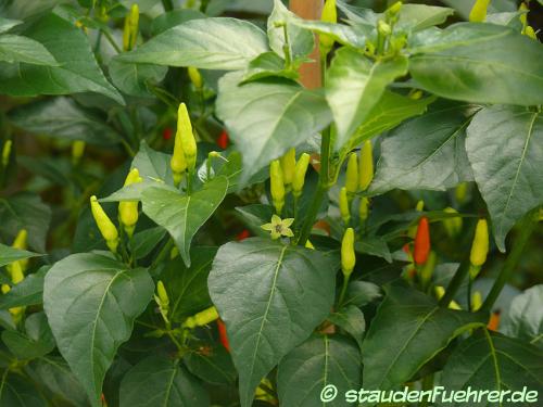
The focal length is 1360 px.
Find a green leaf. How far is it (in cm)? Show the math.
Position in the image: (203, 45)
Edge pixels: (120, 55), (265, 39)
Size in the image = sqrt((265 - 120)**2 + (55 - 39)**2) = 146 px
Physical size ~ 6.4 cm
Distance = focal length * physical size / size in the image = 1360 * 6.4 / 146 = 59.6 cm
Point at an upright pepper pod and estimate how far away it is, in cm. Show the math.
Position in the image: (129, 205)
Edge pixels: (128, 236), (133, 168)
Size in the image = sqrt((133 - 128)**2 + (236 - 168)**2) = 68 px
Physical size ~ 3.2 cm
Distance = focal length * physical size / size in the image = 1360 * 3.2 / 68 = 64.0 cm
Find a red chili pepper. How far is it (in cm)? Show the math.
Position in the image: (421, 242)
Edge pixels: (419, 264), (425, 216)
Size in the image = sqrt((425 - 419)**2 + (264 - 216)**2) = 48 px
Physical size ~ 2.5 cm
Distance = focal length * physical size / size in the image = 1360 * 2.5 / 48 = 70.8 cm
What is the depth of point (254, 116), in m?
0.53
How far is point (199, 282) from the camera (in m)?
0.65
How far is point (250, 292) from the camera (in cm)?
59.4
